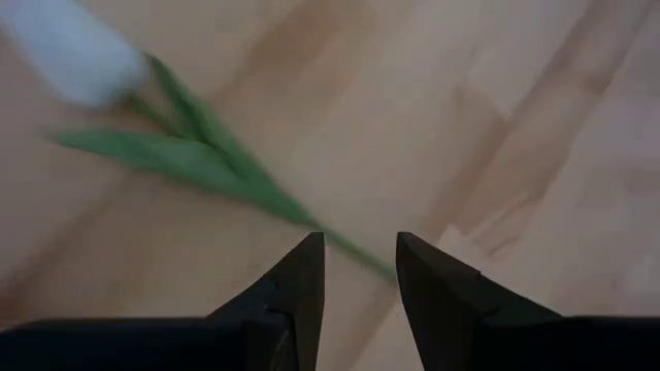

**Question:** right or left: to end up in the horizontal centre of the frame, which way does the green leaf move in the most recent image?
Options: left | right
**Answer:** right

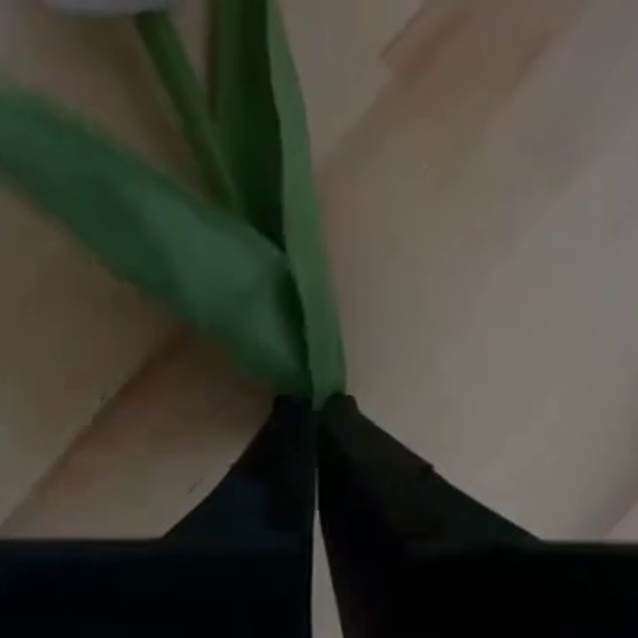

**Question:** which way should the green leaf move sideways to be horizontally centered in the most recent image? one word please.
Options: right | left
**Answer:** right

